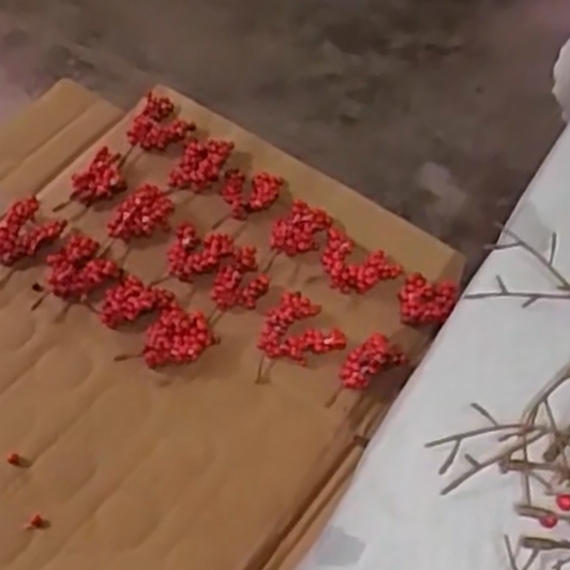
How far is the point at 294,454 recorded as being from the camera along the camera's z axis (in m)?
0.681

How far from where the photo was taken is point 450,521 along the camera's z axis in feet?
1.188

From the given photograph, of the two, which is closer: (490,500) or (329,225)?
(490,500)

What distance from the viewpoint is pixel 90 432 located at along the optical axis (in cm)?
67.3

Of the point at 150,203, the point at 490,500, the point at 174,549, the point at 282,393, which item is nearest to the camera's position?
the point at 490,500

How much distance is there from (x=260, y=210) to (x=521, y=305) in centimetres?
41.5

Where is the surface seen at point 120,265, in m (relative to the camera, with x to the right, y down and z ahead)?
(-0.151, -0.018, 0.773)

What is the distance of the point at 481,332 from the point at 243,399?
0.319m

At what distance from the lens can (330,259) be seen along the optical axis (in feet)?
2.587

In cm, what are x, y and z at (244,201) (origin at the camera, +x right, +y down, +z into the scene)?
(-3.9, -8.1, 82.2)

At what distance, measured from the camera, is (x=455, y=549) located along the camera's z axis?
13.96 inches

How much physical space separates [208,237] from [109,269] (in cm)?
9.6

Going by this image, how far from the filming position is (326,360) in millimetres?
733

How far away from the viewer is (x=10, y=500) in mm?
635

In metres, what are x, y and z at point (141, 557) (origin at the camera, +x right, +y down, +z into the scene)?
(-0.107, 0.205, 0.636)

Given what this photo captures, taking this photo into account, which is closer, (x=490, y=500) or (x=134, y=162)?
(x=490, y=500)

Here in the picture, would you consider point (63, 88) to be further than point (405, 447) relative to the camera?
Yes

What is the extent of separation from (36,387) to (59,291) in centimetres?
9.3

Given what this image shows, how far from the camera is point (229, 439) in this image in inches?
26.91

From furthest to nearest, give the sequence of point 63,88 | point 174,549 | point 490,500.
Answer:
1. point 63,88
2. point 174,549
3. point 490,500

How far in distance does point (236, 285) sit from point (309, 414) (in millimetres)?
138

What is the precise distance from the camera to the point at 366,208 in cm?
81.1

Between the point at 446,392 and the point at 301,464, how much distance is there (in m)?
0.302
